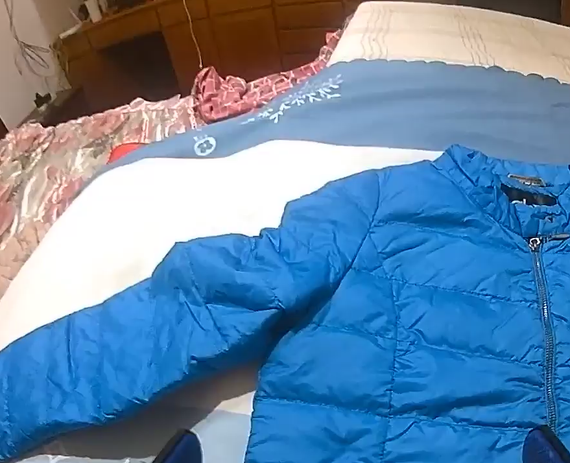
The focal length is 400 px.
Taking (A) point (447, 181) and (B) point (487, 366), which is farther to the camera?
(A) point (447, 181)

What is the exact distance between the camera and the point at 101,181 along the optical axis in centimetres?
57.8

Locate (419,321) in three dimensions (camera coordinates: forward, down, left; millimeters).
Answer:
(304, 72, -109)

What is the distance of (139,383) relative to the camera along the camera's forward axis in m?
0.305

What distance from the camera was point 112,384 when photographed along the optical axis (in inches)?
12.15

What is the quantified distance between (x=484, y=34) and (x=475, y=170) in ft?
1.866

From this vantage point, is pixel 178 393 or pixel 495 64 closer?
pixel 178 393

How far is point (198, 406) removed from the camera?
12.03 inches

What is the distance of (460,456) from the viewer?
223 mm

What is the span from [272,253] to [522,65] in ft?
2.051

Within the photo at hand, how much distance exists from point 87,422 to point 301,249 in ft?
0.810

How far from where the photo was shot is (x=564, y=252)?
1.064 ft

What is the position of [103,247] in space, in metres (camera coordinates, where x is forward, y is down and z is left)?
(0.465, 0.010, 0.229)

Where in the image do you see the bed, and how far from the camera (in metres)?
[524,50], 0.670 metres

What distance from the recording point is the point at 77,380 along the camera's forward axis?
0.319 m

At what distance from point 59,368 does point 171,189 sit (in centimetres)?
26.4

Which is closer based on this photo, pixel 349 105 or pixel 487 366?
pixel 487 366

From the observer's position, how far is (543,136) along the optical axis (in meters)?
0.455
